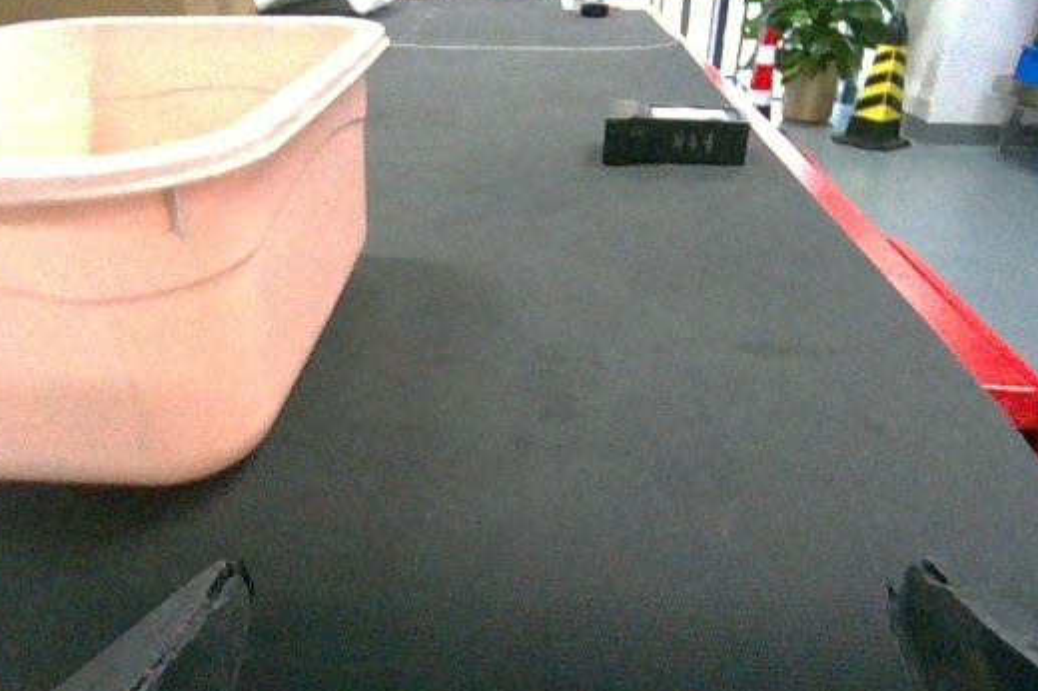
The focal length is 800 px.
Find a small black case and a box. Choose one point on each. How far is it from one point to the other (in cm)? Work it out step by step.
Small black case: pixel (675, 136), depth ≈ 78.3 cm
Box: pixel (82, 246), depth ≈ 25.2 cm
Gap across the image ≈ 37.5 cm
Depth gap = 78.3 − 25.2 = 53.1 cm
Distance = √(gap across the image² + depth gap²) = √(37.5² + 53.1²) = 65.0 cm
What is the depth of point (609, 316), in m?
0.49
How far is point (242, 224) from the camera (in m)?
0.28
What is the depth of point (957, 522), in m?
0.33
